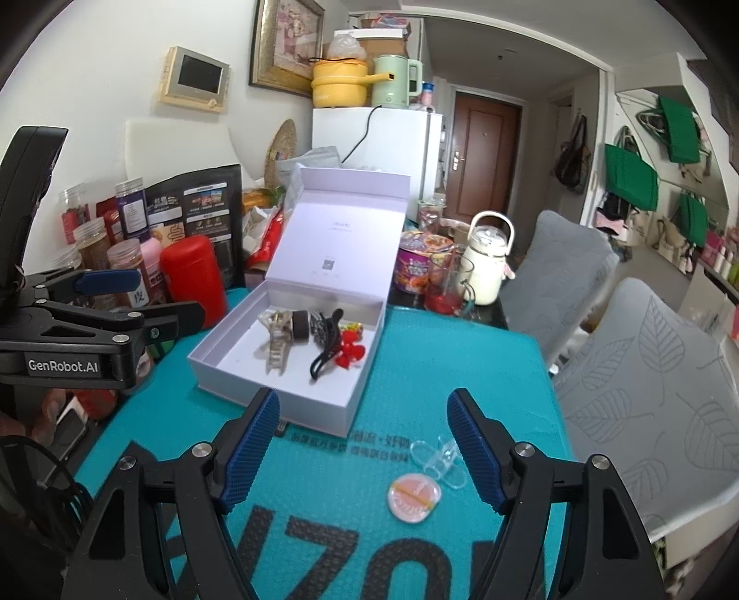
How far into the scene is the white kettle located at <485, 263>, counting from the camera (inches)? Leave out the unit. 20.6
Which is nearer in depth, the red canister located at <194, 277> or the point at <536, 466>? point at <536, 466>
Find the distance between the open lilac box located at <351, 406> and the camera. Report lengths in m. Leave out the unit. 0.307
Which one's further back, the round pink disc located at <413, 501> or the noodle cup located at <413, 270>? noodle cup
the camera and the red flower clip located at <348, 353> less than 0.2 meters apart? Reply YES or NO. NO
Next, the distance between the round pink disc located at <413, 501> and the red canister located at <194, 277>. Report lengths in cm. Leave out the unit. 44.1
